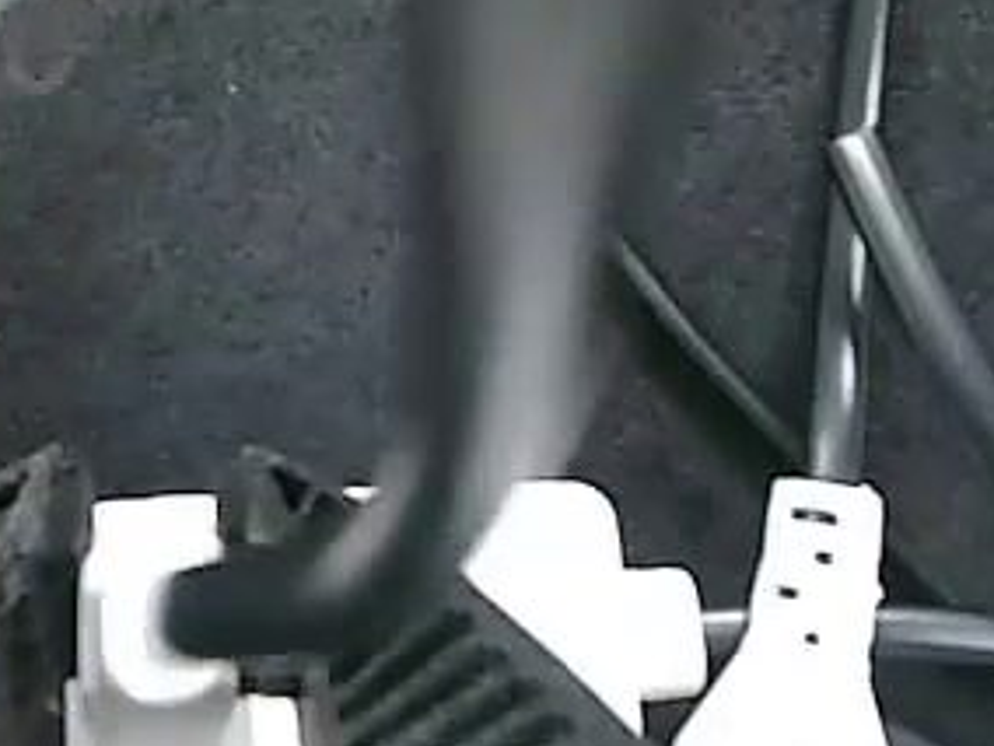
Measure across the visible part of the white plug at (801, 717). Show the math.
True span ~ 1.7 cm
Edges: (684, 727), (876, 712)
Span in the image = sqrt((876 - 684)**2 + (727 - 712)**2) = 193 px
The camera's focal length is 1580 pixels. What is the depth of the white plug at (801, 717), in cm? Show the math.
Distance from the camera = focal length * true span / span in the image = 1580 * 1.7 / 193 = 13.9 cm
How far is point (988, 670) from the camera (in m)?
0.153
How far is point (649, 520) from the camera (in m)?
0.159
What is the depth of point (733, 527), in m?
0.158
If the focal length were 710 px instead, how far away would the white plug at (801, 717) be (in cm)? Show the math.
Distance from the camera = focal length * true span / span in the image = 710 * 1.7 / 193 = 6.3 cm
